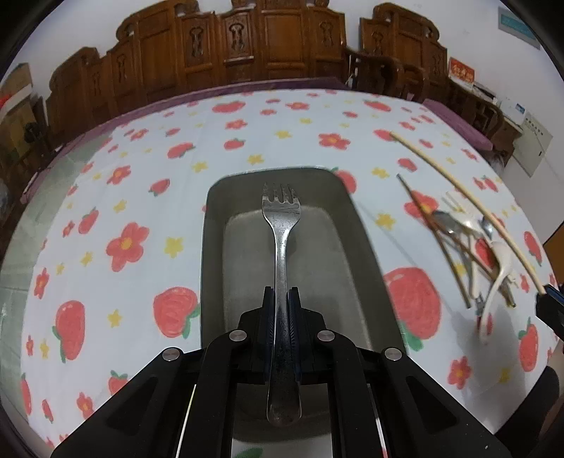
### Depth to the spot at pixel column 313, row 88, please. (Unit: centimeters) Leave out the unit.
81.7

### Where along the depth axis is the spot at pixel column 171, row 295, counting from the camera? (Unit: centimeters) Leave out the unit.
18.1

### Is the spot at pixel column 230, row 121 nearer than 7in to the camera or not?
No.

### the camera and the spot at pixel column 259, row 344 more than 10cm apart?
No.

